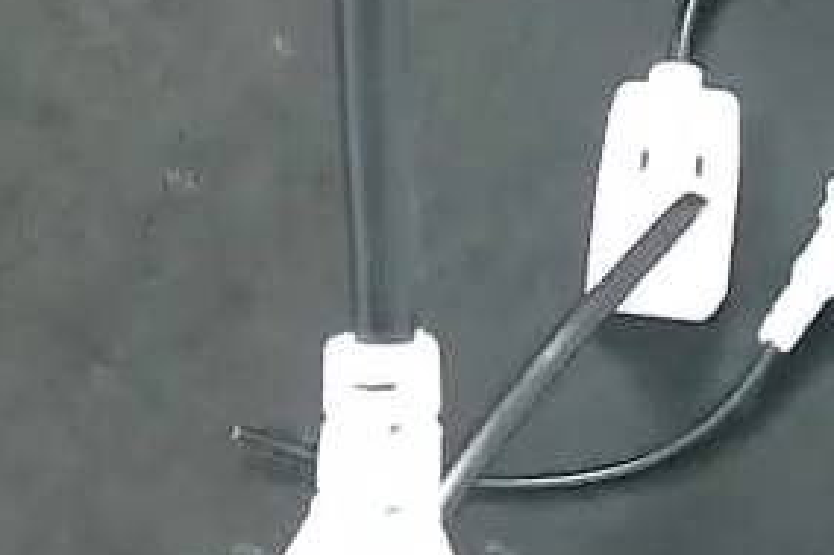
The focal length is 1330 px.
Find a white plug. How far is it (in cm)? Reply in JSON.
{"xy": [673, 130], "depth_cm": 28.5}
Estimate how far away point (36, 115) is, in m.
0.303
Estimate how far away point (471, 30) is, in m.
0.305
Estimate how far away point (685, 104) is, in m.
0.288
